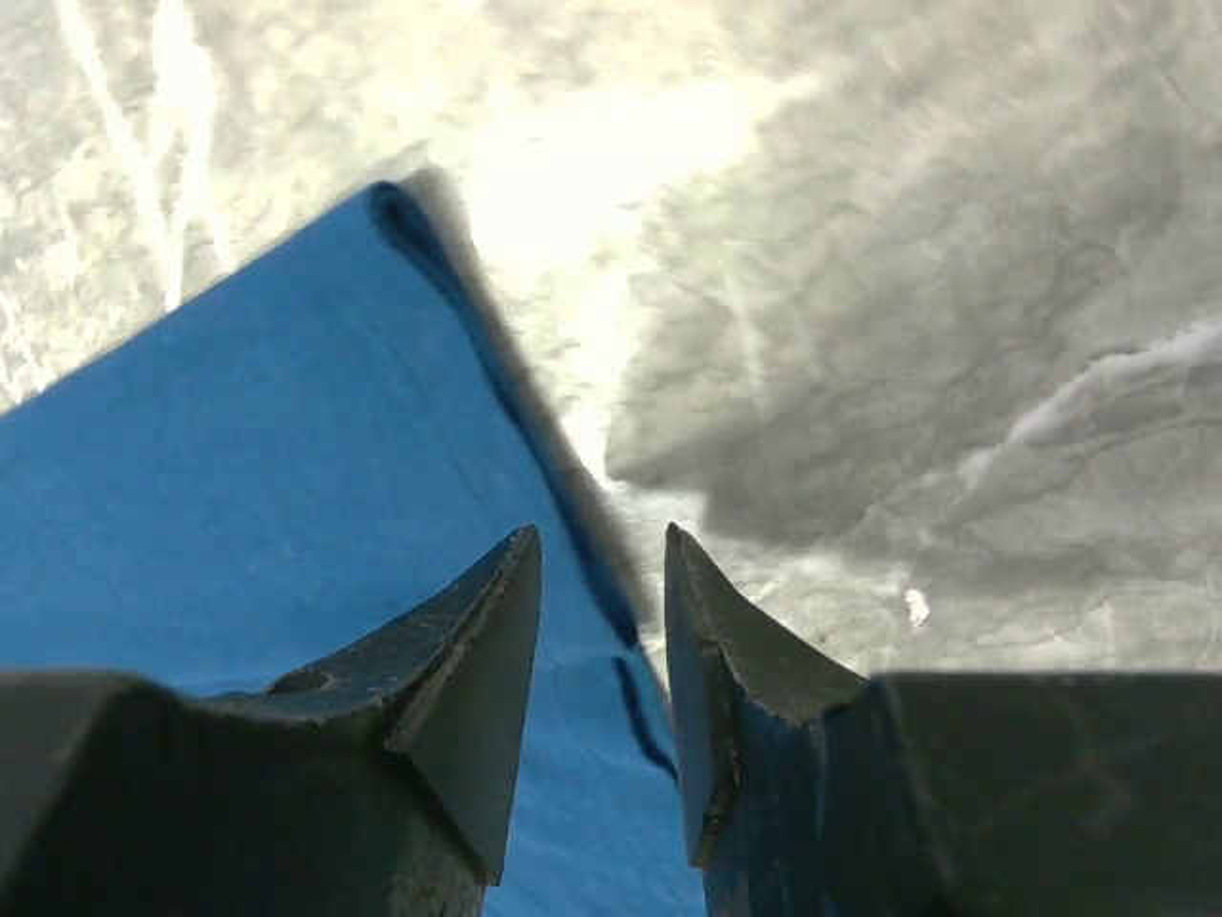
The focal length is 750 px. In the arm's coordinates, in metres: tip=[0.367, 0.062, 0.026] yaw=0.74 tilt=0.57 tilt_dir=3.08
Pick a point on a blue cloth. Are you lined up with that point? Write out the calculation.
Blue cloth: pixel (291, 459)
Where the gripper would land: (629, 512)
Error right in the picture ≈ -0.094 m
Error up in the picture ≈ -0.005 m, ignoring height (the point only appears above the landing spot because of the viewpoint)
Picture right, in the arm's axes = (cos(yaw), sin(yaw)) = (cos(0.74), sin(0.74)) = (0.738, 0.674)
Picture up, in the arm's axes = (-sin(yaw), cos(yaw)) = (-0.674, 0.738)
Move = error right * picture right + error up * picture up = -0.094 * (0.738, 0.674) + (-0.005) * (-0.674, 0.738) = (-0.066, -0.067) m
New position = tip + move = (0.367, 0.062) + (-0.066, -0.067) = (0.301, -0.005) m
Length of the move = sqrt((-0.066)^2 + (-0.067)^2) = 0.094 m
Lined up (within 0.02 m)? 0.094 >= 0.02, so no
